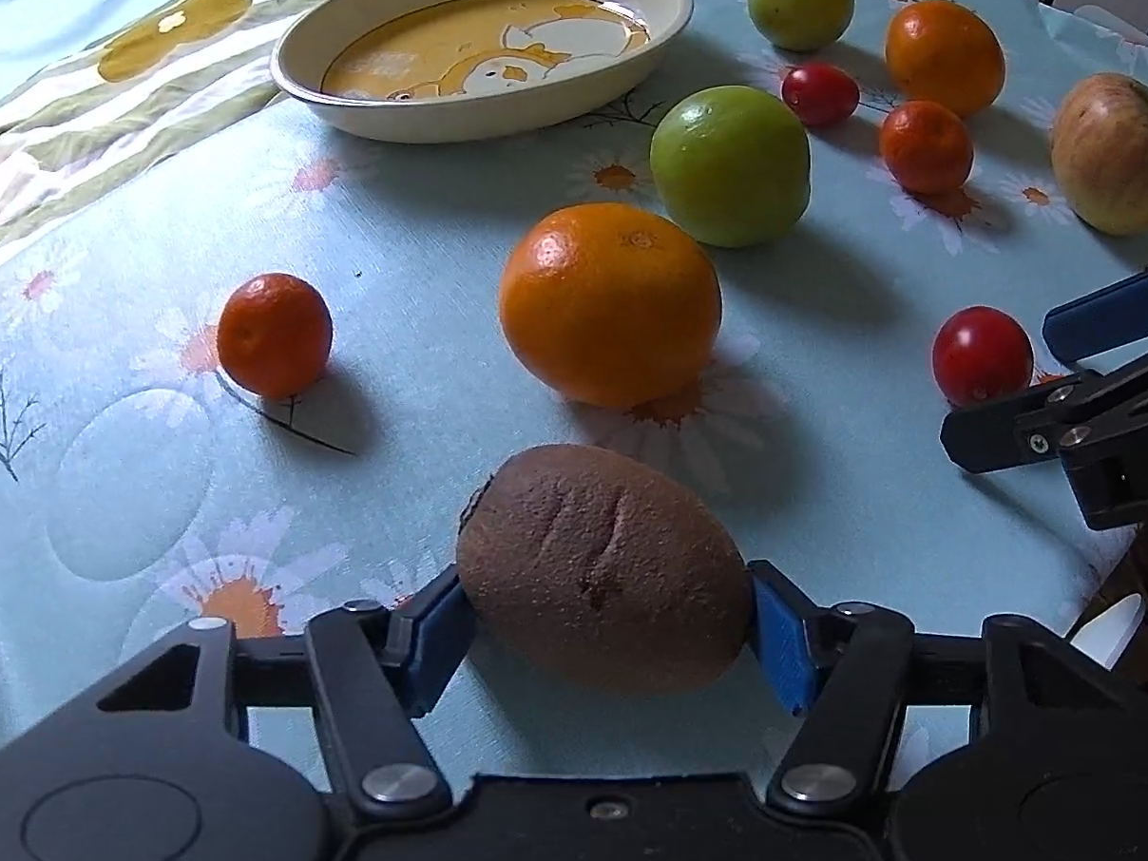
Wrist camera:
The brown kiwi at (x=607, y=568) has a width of 61 mm.
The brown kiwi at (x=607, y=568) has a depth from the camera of 128 mm.
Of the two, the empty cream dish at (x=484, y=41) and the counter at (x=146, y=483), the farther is the empty cream dish.
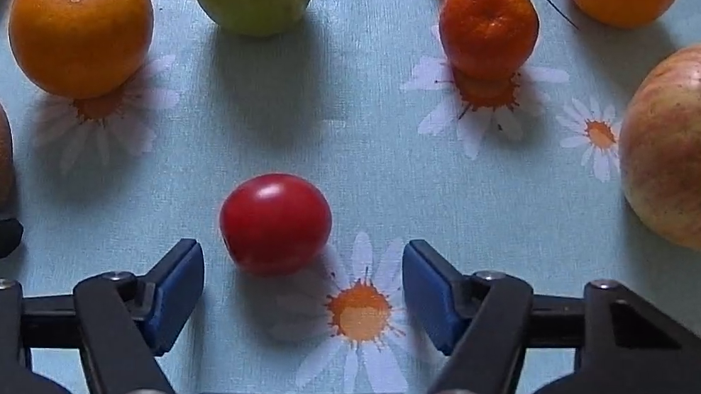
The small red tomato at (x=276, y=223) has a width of 33 mm.
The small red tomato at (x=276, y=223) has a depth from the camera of 150 mm.
